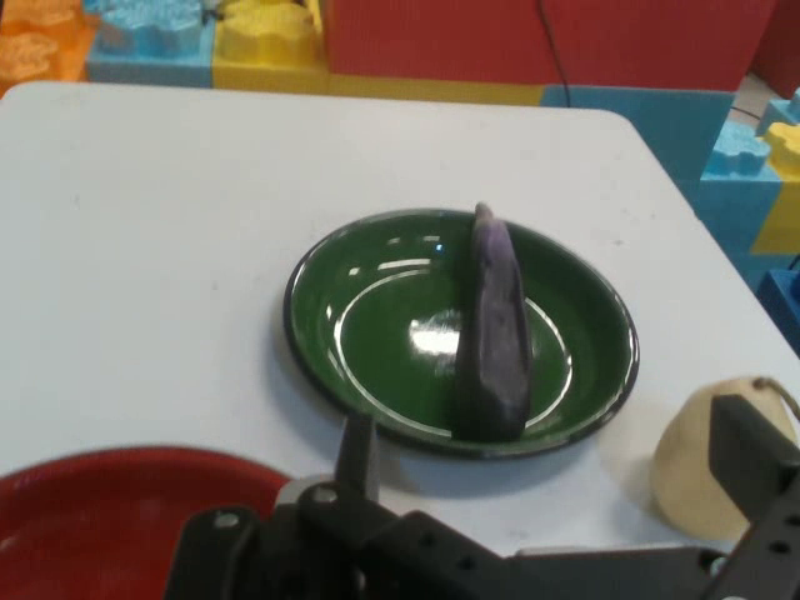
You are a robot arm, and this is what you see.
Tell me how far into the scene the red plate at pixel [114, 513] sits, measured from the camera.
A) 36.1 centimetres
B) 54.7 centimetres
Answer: A
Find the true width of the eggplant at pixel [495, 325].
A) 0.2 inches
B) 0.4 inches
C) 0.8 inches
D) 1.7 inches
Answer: D
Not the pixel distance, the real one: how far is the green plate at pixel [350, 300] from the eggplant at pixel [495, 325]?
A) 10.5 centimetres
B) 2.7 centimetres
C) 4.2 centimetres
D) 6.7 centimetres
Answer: A
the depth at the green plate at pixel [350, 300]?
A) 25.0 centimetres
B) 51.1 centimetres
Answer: B
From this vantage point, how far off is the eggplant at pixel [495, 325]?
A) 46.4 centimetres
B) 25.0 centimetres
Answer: A
